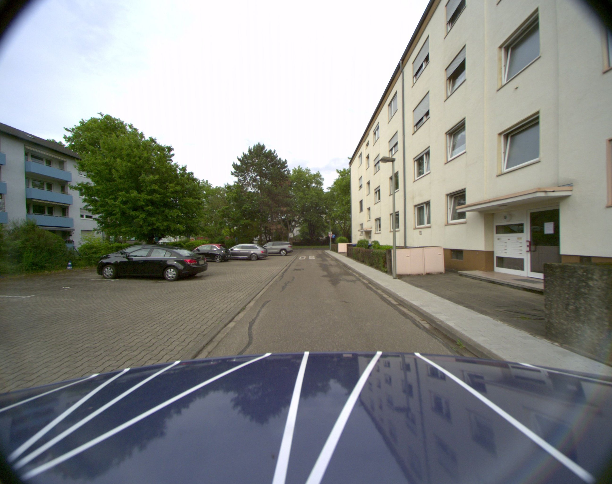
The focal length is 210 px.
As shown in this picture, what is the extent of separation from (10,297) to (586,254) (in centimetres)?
1581

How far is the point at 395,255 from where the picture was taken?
25.8 ft

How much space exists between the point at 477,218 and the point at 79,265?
787 inches

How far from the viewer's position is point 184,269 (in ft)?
29.9

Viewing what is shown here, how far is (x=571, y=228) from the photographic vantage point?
5.02m

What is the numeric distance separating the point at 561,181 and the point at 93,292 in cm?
1424

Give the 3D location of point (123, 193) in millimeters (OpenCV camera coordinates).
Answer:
(-13768, -3812, 16072)

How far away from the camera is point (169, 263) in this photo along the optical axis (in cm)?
913

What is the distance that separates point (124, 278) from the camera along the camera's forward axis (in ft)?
30.2

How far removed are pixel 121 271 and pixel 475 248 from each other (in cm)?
1424

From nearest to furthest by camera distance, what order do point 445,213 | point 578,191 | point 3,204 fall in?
point 578,191 → point 445,213 → point 3,204

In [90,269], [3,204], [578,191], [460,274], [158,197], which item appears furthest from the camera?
[3,204]

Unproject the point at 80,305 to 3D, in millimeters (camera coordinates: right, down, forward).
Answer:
(-6310, 1704, 5977)

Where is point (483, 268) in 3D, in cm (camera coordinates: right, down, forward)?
(626, 84, 765)

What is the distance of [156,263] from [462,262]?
13000 mm

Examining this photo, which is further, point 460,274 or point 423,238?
point 423,238

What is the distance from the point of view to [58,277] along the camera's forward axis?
10.2 m

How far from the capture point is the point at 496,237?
744 cm

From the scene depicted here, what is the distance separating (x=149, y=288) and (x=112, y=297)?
1.51 metres

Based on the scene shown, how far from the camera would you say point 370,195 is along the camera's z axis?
71.6ft

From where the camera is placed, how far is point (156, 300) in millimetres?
6444

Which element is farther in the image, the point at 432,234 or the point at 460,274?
the point at 432,234

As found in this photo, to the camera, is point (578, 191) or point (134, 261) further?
point (134, 261)
